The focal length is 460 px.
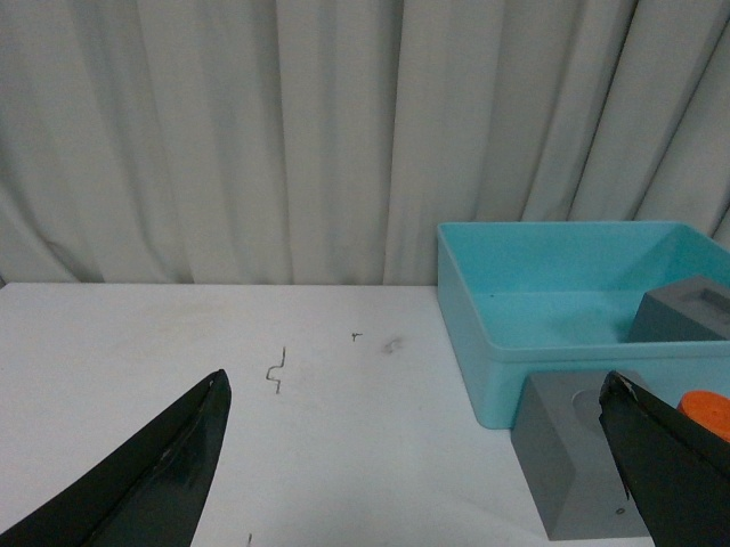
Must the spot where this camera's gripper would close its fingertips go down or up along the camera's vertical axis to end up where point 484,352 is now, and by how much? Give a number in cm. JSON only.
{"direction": "down", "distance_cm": 3.7}

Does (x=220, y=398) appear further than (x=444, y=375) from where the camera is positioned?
No

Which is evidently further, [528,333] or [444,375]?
[528,333]

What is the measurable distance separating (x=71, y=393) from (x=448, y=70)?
496mm

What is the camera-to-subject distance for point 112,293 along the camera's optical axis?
0.60 meters

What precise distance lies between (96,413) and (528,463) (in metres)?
0.39

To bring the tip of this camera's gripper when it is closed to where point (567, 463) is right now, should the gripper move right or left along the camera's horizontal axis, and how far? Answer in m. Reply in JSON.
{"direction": "right", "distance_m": 0.125}

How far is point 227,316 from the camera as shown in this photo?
0.56 m

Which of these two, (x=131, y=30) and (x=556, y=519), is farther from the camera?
(x=131, y=30)

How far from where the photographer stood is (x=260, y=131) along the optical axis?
1.637ft

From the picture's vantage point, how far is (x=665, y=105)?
480 millimetres

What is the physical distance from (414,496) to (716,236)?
52.8 centimetres

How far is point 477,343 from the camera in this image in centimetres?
39.1

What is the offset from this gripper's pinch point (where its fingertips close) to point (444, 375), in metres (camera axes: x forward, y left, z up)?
(0.372, -0.074, -0.078)

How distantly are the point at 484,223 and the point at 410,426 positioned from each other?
262 millimetres

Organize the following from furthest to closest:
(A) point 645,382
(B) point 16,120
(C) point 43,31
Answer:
(B) point 16,120, (C) point 43,31, (A) point 645,382

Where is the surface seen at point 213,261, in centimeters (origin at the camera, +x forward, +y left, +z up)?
(59.6, 19.7, 2.4)

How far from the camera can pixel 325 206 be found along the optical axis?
0.55 m

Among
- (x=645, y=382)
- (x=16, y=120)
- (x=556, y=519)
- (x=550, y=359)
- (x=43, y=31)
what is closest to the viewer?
(x=556, y=519)

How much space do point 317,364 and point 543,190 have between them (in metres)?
0.33

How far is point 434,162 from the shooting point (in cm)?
50.6

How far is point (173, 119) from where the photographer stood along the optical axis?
475 mm

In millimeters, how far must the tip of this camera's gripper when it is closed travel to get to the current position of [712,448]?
56

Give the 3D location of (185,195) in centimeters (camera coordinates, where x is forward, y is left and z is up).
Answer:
(52.9, 20.9, 9.9)

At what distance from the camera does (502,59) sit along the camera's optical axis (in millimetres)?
463

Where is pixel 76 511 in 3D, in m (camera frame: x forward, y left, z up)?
(0.062, 0.039, -0.032)

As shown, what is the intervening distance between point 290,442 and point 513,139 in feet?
1.31
